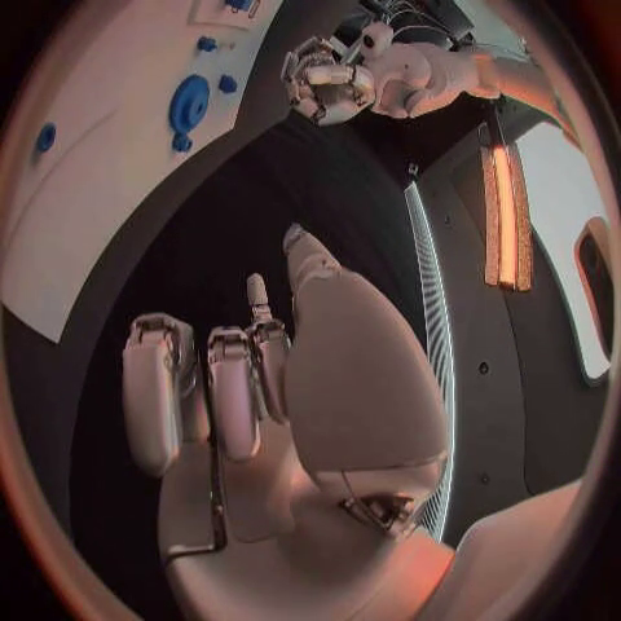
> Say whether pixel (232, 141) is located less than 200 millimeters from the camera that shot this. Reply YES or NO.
NO
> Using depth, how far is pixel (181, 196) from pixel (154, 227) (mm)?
73
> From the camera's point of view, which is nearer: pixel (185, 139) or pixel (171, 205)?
pixel (185, 139)
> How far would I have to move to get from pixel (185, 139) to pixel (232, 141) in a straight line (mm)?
204
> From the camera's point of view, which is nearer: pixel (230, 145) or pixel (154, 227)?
pixel (154, 227)
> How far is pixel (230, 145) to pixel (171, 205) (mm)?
186
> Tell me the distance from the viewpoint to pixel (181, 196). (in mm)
245
